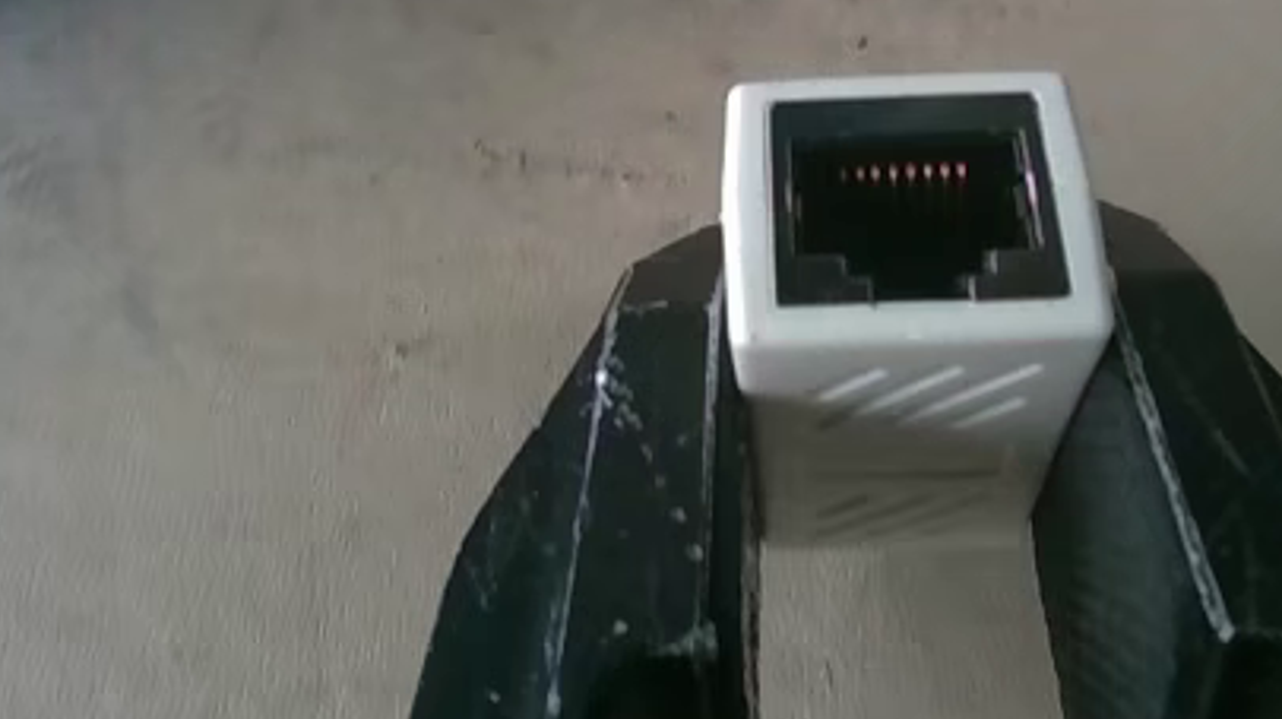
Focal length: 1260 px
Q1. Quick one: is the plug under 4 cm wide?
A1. yes

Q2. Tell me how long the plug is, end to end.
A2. 3.2 cm

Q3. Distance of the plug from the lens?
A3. 7.6 cm

